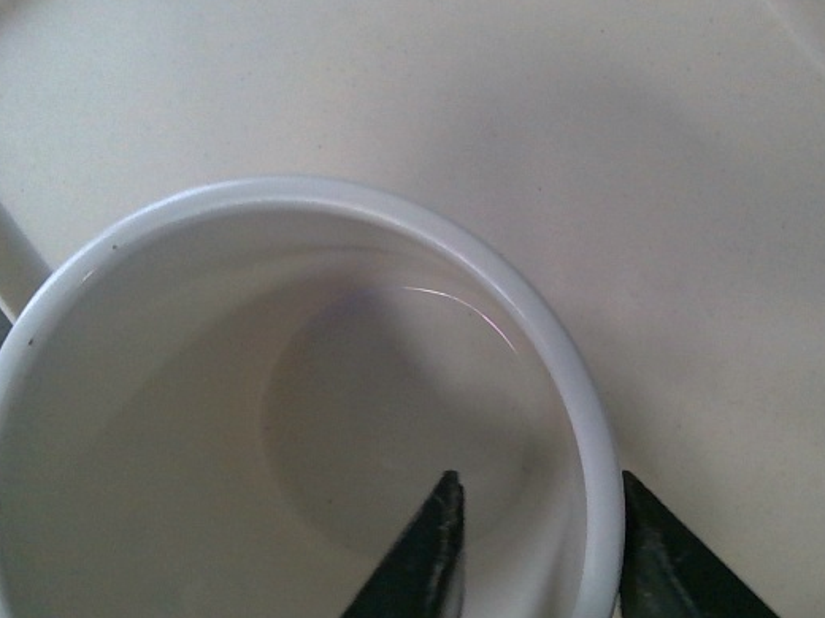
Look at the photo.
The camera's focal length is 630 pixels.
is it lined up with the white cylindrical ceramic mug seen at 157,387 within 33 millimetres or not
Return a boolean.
false
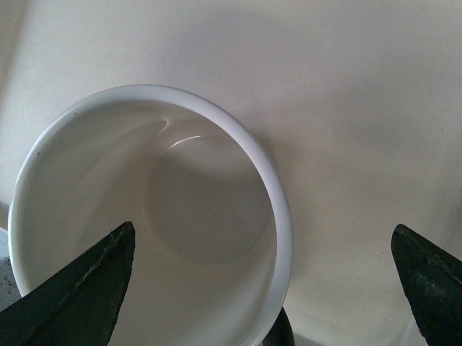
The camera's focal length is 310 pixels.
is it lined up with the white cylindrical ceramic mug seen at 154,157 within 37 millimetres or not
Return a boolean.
false
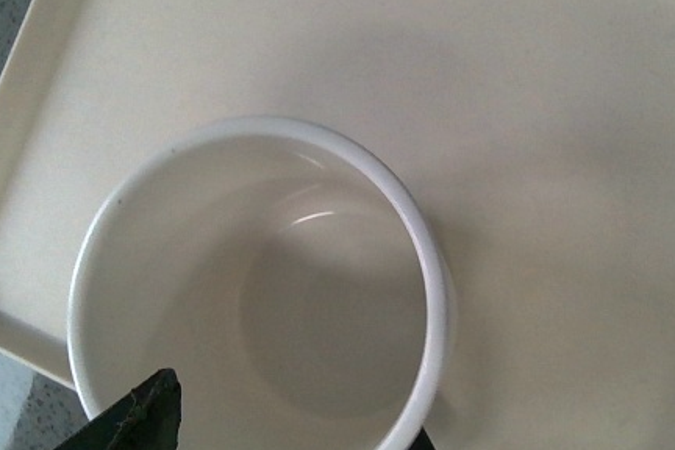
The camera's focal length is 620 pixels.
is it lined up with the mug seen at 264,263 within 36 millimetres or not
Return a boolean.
false
